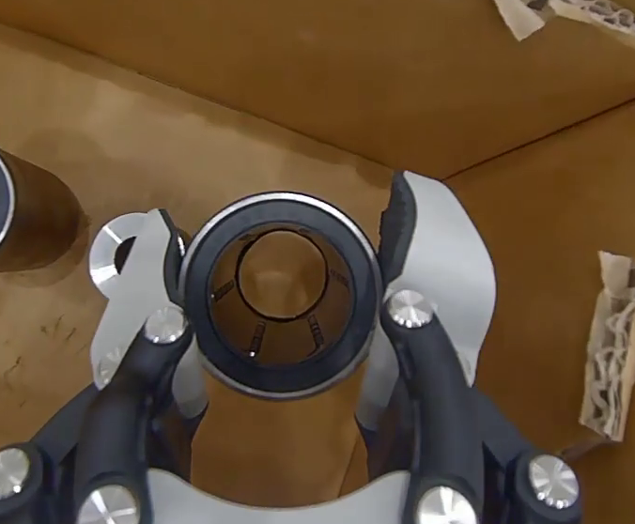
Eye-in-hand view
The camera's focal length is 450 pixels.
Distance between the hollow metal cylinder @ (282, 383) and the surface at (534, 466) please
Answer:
It's about 2.2 inches.
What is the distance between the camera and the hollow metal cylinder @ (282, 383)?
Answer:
It's 4.3 inches away.
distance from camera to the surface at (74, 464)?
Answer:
2.8 inches.
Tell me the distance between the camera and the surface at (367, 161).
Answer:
Approximately 9.4 inches.
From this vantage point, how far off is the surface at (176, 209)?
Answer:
8.8 inches from the camera.
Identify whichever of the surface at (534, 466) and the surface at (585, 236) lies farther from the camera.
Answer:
The surface at (585, 236) is farther.
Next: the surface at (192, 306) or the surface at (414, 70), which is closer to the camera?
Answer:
Looks like the surface at (192, 306).
